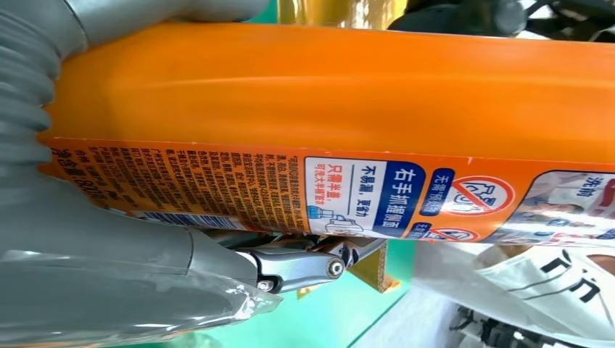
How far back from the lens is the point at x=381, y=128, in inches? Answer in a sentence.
Seen from the camera, the point at x=381, y=128 lies at a depth of 3 in.
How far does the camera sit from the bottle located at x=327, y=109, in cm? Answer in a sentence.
Measured from the camera, the bottle located at x=327, y=109 is 8 cm away.
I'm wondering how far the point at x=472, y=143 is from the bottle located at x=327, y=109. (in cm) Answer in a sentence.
The bottle located at x=327, y=109 and the point at x=472, y=143 are 3 cm apart.
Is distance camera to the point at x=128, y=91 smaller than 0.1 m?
Yes.
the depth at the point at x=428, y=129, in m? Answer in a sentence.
From where the picture was taken, the point at x=428, y=129 is about 0.08 m away.
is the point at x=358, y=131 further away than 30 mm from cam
Yes.
